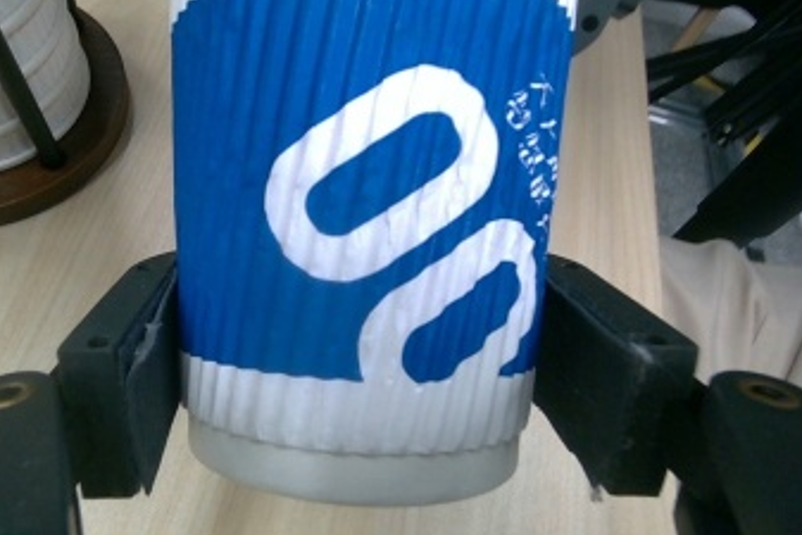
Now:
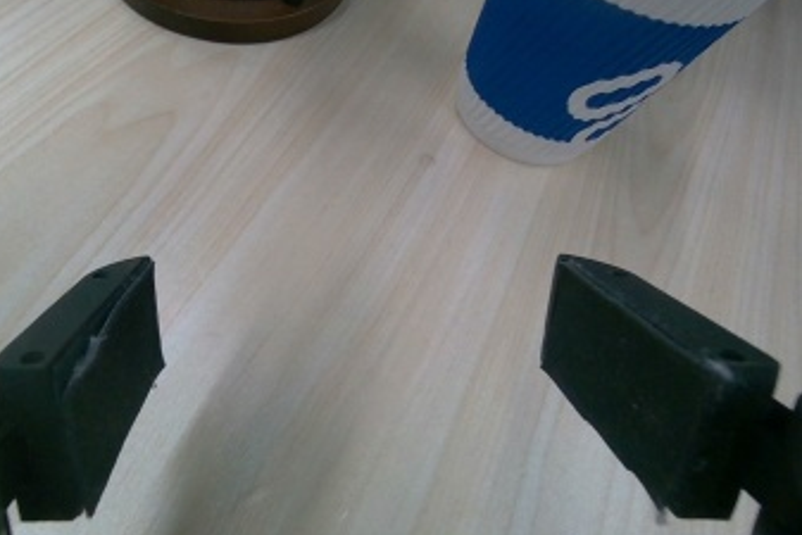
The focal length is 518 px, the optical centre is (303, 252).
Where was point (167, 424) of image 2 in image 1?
out of view
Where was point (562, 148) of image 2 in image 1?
hidden
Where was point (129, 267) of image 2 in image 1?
on the gripper
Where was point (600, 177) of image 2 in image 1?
hidden
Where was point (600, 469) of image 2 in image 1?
out of view
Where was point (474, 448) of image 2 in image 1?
out of view
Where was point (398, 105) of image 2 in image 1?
hidden
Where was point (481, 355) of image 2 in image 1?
out of view
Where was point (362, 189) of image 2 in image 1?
hidden
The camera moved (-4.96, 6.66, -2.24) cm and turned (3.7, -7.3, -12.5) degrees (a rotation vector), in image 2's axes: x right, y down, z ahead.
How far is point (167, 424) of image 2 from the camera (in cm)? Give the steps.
Match in image 1: out of view, so can't triangulate
Depth by eye ≈ 13.5 cm
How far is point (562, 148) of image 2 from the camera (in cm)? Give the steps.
Match in image 1: hidden, so can't triangulate
Depth by eye ≈ 18.4 cm
